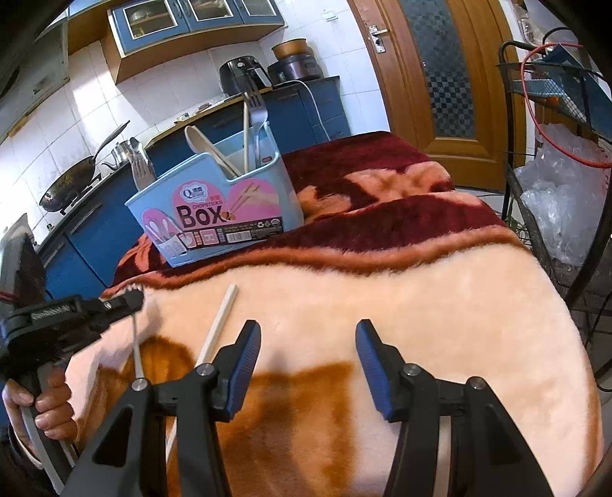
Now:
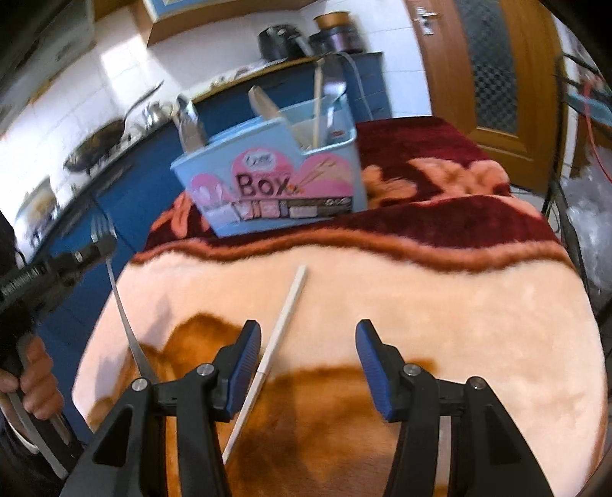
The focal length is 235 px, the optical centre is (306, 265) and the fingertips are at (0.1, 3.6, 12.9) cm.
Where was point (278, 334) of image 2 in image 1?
[206, 350]
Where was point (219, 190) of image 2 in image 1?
[165, 223]
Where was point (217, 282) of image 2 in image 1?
[166, 308]
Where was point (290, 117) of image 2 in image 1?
[222, 149]
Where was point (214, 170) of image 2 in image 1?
[158, 205]
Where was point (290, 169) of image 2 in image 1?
[220, 197]
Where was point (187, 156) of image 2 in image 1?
[138, 194]
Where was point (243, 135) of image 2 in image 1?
[178, 170]
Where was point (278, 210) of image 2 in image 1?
[217, 237]
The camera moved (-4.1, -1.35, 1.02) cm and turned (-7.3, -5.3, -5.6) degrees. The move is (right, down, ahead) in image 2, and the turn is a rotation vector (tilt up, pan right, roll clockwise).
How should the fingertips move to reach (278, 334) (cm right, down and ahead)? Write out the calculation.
Same point in image 1: (206, 350)
Lens distortion: too large to triangulate
Depth ~ 15.5 cm
Right of the camera ~ -1.9 cm
Down from the camera ~ 4.7 cm
From the fingertips = (right, down, depth) - fingertips = (-1.9, 4.7, 15.5) - (0.1, 3.6, 12.9) = (-2.0, 1.1, 2.6) cm
Between the fingers? no
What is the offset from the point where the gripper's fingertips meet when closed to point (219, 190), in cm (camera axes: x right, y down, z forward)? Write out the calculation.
Same point in image 1: (165, 223)
Lens distortion: too large to triangulate
Depth ~ 22.0 cm
Right of the camera ~ -8.9 cm
Down from the camera ~ -7.7 cm
From the fingertips = (right, down, depth) - fingertips = (-8.9, -7.7, 22.0) - (0.1, 3.6, 12.9) = (-9.0, -11.3, 9.1) cm
Between the fingers? no
